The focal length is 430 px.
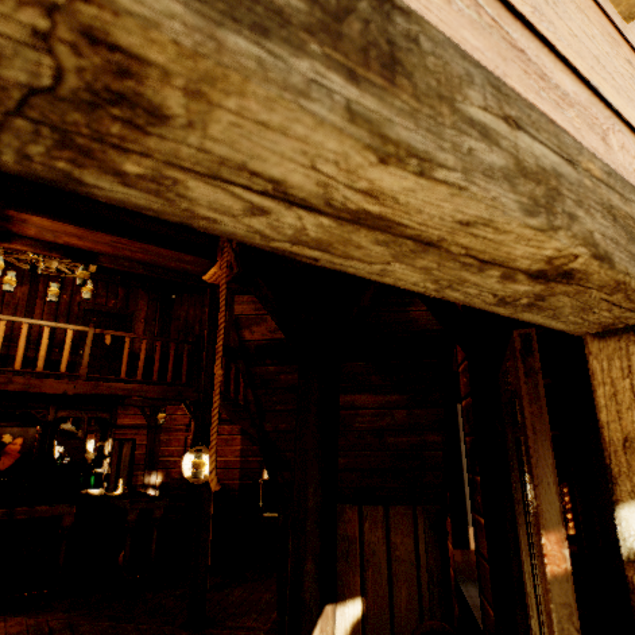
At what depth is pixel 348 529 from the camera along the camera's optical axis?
3.00 m

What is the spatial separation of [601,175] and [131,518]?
7386mm

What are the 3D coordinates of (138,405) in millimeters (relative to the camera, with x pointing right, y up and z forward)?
(-4318, -2120, 10248)

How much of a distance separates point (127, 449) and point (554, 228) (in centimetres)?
1126

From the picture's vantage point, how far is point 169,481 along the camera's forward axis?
10087mm

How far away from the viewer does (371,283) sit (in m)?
2.20

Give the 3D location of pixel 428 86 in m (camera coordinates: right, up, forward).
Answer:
(0.08, 0.17, 0.33)

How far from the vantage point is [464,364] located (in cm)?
303

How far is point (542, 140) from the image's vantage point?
17.0 inches

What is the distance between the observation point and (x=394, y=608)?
2810 mm

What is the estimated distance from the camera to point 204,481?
5072mm

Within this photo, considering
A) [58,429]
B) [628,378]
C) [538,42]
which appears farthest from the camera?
[58,429]

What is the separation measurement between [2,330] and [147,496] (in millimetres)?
3888

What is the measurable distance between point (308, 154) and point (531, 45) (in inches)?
18.8

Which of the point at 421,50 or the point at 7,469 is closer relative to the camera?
the point at 421,50

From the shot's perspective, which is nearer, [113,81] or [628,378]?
[113,81]

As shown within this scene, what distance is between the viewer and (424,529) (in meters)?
2.90

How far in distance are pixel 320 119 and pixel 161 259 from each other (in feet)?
6.39

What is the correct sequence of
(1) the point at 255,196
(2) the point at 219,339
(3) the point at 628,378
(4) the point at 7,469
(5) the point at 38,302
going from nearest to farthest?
(1) the point at 255,196
(3) the point at 628,378
(2) the point at 219,339
(4) the point at 7,469
(5) the point at 38,302

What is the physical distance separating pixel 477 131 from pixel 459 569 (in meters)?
4.66

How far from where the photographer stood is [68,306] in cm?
1008

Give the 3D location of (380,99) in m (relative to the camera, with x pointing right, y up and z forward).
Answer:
(0.04, 0.14, 0.29)

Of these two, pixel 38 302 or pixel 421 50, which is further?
pixel 38 302
